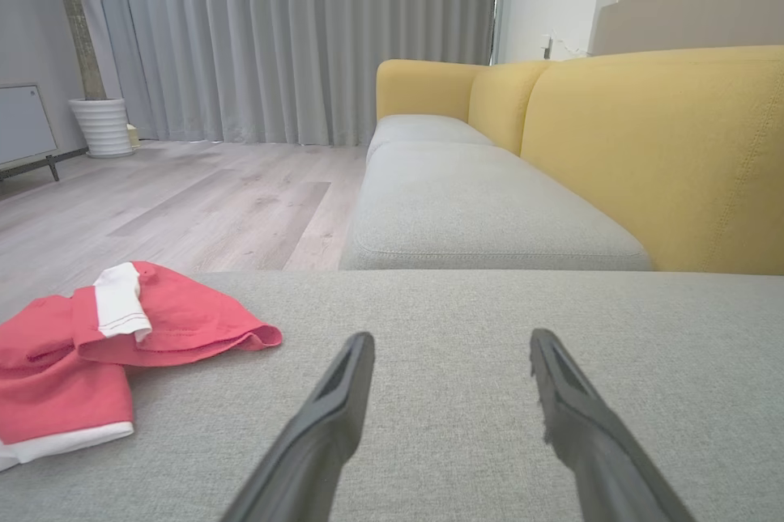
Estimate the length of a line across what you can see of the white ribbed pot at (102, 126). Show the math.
Actual span ~ 29.1 cm
Endpoints: (81, 130), (126, 122)
Apparent span = sqrt((126 - 81)**2 + (130 - 122)**2) = 46 px
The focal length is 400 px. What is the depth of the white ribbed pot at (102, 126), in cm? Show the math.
Distance = focal length * actual span / apparent span = 400 * 29.1 / 46 = 253.0 cm
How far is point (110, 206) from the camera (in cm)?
175.9
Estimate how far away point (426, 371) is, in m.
0.306
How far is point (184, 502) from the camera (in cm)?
21.1
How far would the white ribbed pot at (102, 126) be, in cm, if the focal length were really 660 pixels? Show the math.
Distance = focal length * actual span / apparent span = 660 * 29.1 / 46 = 417.5 cm
